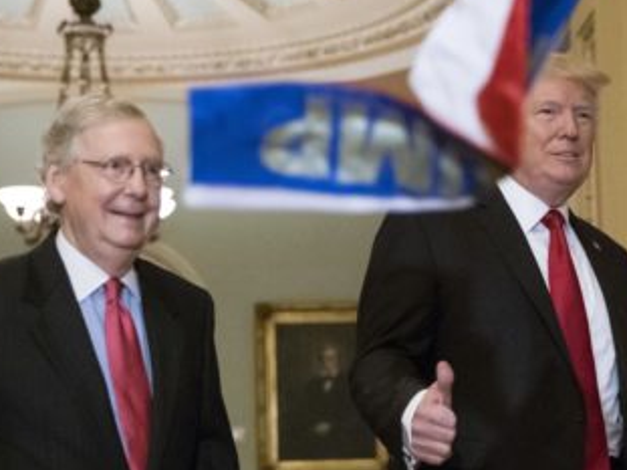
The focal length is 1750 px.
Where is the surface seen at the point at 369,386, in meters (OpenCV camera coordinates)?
(0.10, 0.27, 3.10)

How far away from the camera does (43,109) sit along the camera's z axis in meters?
15.5

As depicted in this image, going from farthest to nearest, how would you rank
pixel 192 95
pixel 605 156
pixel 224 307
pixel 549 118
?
pixel 224 307 → pixel 605 156 → pixel 549 118 → pixel 192 95

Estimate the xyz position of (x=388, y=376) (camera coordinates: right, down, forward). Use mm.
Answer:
(132, 249, 3087)

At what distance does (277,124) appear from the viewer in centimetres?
160

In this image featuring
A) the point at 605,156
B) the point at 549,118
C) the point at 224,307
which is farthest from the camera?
the point at 224,307

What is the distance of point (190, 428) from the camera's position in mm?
3396

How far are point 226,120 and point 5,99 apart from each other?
14044 millimetres

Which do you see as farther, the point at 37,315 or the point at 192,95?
the point at 37,315

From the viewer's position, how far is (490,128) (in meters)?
1.53

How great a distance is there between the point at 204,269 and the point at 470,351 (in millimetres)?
12561

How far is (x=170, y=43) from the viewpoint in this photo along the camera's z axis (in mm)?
14646

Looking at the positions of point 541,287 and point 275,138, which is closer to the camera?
point 275,138

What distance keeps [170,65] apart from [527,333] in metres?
12.0

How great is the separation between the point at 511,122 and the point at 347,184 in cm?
17

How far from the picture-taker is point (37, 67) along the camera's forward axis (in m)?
14.8

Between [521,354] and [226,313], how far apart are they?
1252 centimetres

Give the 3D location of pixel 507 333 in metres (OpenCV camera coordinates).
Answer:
(0.35, 0.18, 3.14)

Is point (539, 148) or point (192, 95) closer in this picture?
point (192, 95)

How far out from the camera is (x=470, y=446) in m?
3.12

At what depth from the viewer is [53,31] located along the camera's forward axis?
14282 mm

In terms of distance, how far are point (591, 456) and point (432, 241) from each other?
0.49 metres

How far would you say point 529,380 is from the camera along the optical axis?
3122 mm
